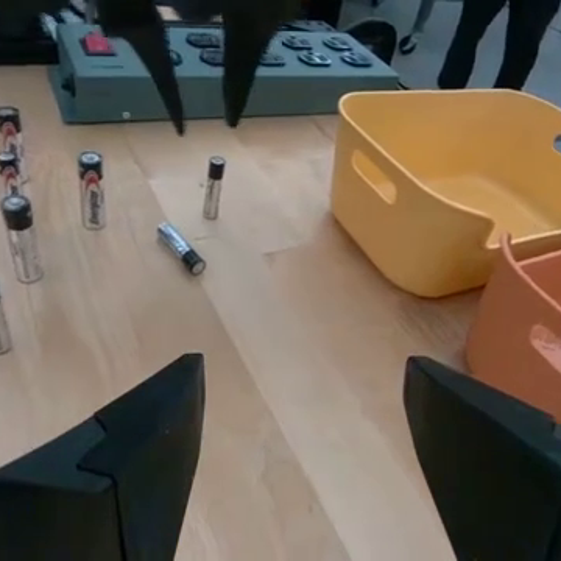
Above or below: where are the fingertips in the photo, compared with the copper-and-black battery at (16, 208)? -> below
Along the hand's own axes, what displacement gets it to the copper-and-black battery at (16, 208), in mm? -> left by 129, up by 4, forward by 145
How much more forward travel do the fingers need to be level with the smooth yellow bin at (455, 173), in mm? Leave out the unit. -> 342
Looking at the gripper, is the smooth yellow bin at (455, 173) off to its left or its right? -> right
